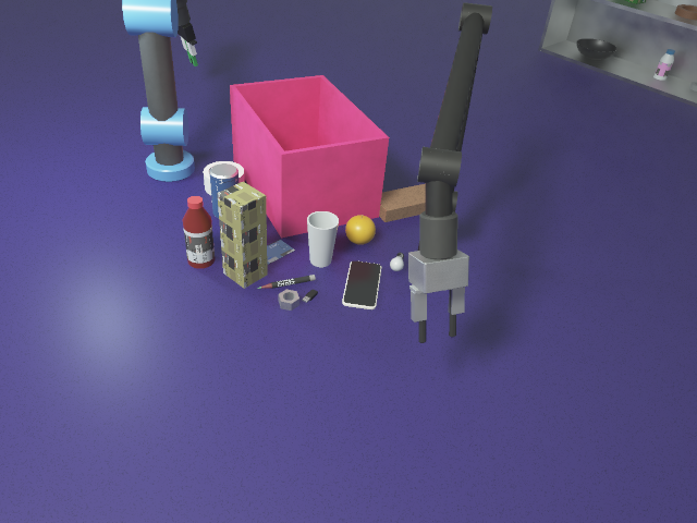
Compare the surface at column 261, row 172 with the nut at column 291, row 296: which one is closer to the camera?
the nut at column 291, row 296

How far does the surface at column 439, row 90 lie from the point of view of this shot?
2.14 metres

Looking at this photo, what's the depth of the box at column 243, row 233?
1.14 metres

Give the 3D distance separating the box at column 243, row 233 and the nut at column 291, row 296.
0.17 metres

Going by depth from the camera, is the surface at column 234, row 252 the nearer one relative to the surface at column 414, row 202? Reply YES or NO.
YES

